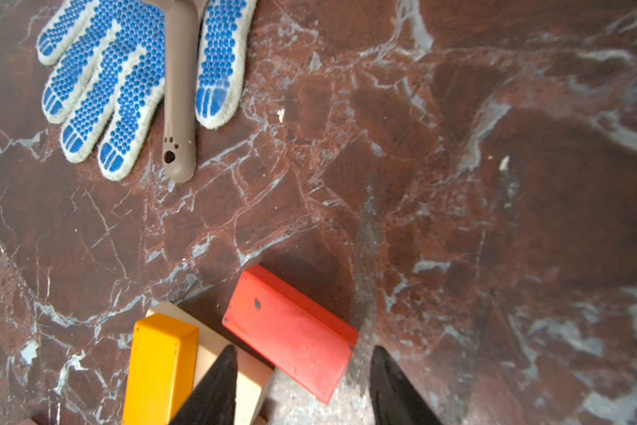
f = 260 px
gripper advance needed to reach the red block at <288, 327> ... 2.0 centimeters
